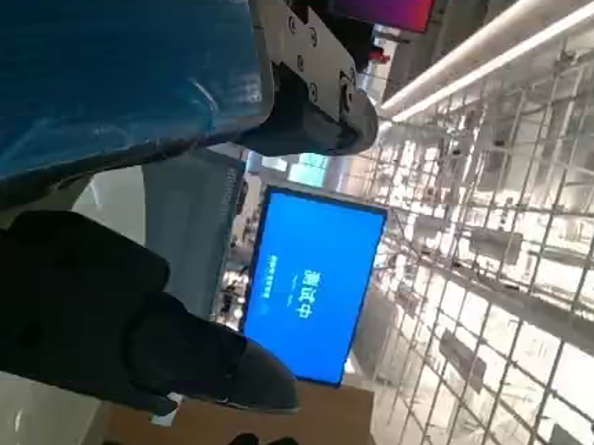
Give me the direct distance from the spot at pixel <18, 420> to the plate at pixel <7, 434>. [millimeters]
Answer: 14 mm
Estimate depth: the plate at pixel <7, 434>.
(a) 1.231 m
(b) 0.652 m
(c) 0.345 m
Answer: (c)
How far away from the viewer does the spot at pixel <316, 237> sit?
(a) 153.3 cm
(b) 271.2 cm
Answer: (a)
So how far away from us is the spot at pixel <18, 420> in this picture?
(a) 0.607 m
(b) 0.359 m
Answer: (b)
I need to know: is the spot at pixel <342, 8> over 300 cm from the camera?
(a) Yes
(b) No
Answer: (b)
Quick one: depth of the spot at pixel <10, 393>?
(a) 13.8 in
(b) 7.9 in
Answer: (a)
